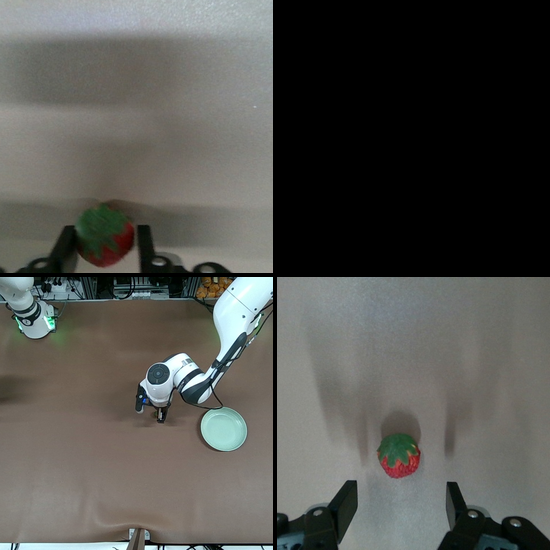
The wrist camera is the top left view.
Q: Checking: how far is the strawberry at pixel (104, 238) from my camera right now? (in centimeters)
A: 13.7
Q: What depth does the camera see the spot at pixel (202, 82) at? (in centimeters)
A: 12.9
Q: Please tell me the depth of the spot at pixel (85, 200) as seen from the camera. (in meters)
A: 0.157
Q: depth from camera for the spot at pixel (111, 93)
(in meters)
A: 0.133
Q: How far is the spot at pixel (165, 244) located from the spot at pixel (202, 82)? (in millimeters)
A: 96
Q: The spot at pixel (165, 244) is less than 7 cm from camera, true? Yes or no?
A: no
